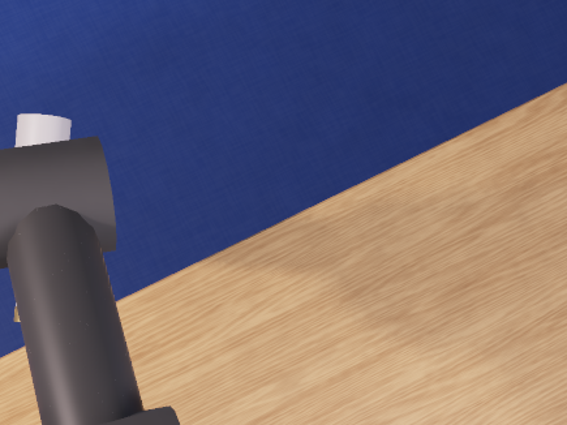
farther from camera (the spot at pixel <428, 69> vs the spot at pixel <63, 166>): the spot at pixel <428, 69>
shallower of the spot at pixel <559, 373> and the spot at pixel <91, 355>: the spot at pixel <91, 355>
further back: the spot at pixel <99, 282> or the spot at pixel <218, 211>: the spot at pixel <218, 211>
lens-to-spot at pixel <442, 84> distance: 7.9 ft
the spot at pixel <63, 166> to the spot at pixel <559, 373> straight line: 2.5 ft
